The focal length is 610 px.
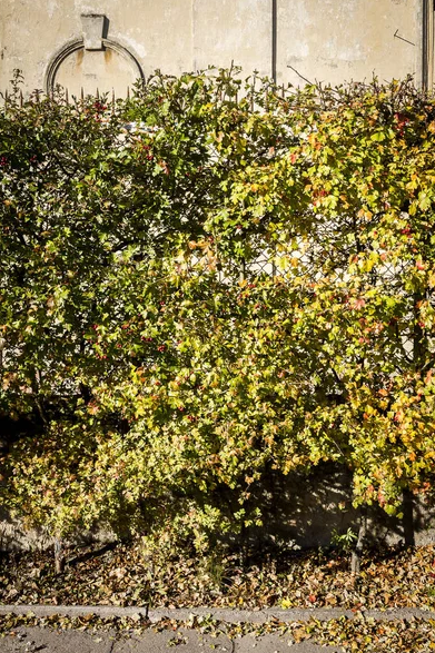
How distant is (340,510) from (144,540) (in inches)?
72.3

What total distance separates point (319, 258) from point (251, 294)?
2.09 ft

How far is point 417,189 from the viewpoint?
450 centimetres

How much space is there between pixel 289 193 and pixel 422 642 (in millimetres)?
3393

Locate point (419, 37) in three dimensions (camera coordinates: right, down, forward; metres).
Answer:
(3.97, -5.67, 12.04)

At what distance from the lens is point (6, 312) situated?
5.18m

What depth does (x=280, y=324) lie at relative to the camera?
460cm

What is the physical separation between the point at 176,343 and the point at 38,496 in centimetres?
183

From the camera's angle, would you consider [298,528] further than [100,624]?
Yes

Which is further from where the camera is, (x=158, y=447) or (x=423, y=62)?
(x=423, y=62)

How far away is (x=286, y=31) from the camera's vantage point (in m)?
12.1

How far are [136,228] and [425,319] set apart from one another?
2.49m

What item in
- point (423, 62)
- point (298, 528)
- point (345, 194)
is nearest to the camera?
point (345, 194)

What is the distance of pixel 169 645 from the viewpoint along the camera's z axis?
450cm

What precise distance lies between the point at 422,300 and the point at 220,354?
62.0 inches

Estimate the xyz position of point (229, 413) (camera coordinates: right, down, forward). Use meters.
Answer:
(0.10, 0.68, 4.78)

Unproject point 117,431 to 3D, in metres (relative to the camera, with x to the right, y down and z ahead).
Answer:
(-0.90, 0.94, 5.49)

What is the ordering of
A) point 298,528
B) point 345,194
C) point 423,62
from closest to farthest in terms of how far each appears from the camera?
point 345,194, point 298,528, point 423,62

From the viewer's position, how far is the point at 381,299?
4382 mm

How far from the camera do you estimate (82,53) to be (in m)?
12.2

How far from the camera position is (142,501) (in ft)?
17.0

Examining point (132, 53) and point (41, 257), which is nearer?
point (41, 257)

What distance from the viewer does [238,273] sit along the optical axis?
513 centimetres
